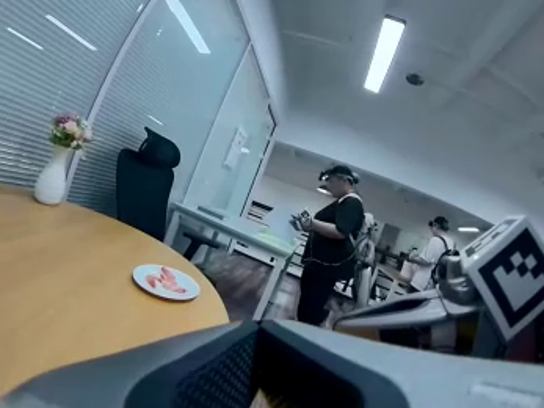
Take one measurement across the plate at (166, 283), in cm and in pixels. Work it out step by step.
Actual span ≈ 15.8 cm
Edge pixels: (131, 274), (200, 291)
Span in the image = sqrt((200 - 131)^2 + (291 - 274)^2) = 71 px
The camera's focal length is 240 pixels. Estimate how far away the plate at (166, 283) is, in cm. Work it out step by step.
Depth = focal length * actual span / span in the image = 240 * 15.8 / 71 = 53.4 cm
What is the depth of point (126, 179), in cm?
105.6
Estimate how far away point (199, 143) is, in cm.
193.7
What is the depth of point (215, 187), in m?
2.52
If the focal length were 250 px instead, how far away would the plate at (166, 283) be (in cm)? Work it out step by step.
Depth = focal length * actual span / span in the image = 250 * 15.8 / 71 = 55.6 cm
